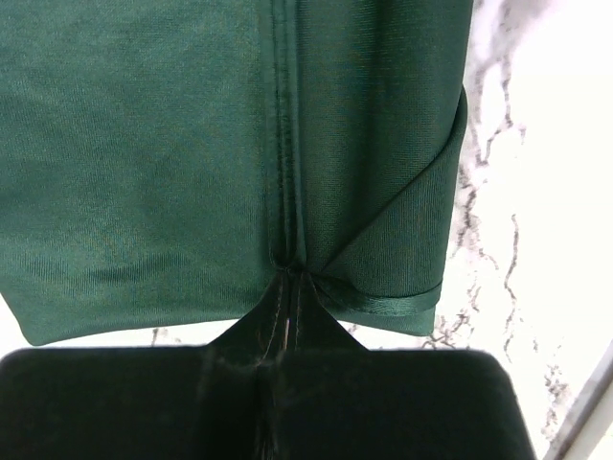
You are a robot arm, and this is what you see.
Operator: What's the z-distance of the spot at pixel (208, 185) from the camera? A rough figure will do. Say it as you would aloud.
Robot: one hundred thirty-four millimetres
Operator: How much distance separates the camera from the spot at pixel (556, 430)? A rough figure will do. Say it as you would aloud.
Robot: two hundred eighteen millimetres
Operator: From the camera, how far is the spot at pixel (272, 197)? A rough figure will do. Say it as you would aloud.
Robot: one hundred thirty-six millimetres
Operator: camera distance: the spot at pixel (563, 15) less than the spot at pixel (578, 148)? (Y/N)
Robot: Y
Operator: Compare the spot at pixel (63, 15) with the spot at pixel (179, 241): which one is closer to the camera?
Robot: the spot at pixel (63, 15)
Operator: Compute the norm of the vector from the spot at pixel (208, 185) to the spot at pixel (563, 15). A rough figure will do. Say it as you would aloud.
Robot: one hundred thirty-one millimetres
Operator: Please determine how far apart the spot at pixel (556, 430) and the spot at pixel (272, 197) are. A rough figure will do. Say it as you would aloud.
Robot: two hundred twenty millimetres
